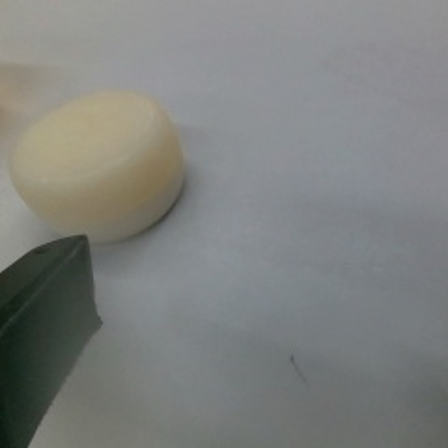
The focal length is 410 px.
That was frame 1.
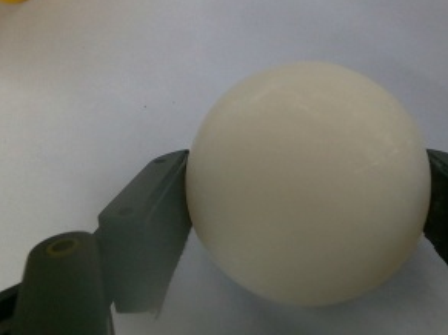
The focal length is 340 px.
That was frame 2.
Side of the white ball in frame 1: left.
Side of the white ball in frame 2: right.
